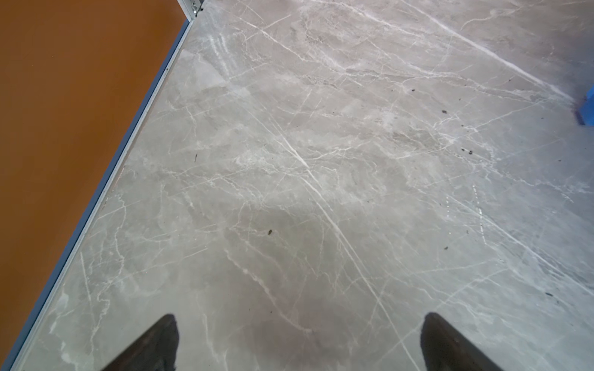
Prompt: Guess how far point (x=286, y=46) is from the lens.
Response: 11.1 in

Prompt: I need the depth offset of point (x=356, y=56) relative to point (x=55, y=323), please.
Response: 2.6 in

Prompt: Which is nearer in depth, point (x=586, y=95) or point (x=483, y=332)?
Response: point (x=483, y=332)

Prompt: What is the depth value of point (x=255, y=21)?
Response: 12.4 in

Prompt: What's the range from the camera to point (x=36, y=114)?
Response: 9.2 in

Prompt: I'm wondering how far point (x=286, y=46) is from point (x=55, y=323).
Response: 12.1 in

